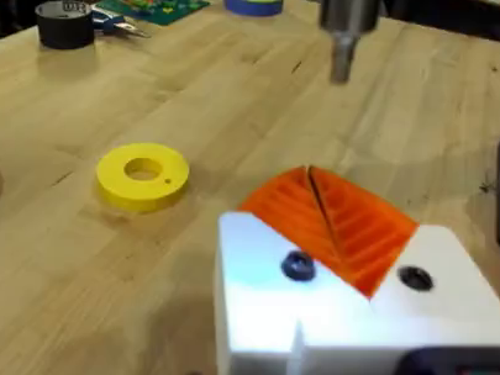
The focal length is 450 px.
Query: the yellow disc at column 143, row 169 how wide
(1) 18.9 cm (2) 12.5 cm (3) 8.3 cm
Result: 3
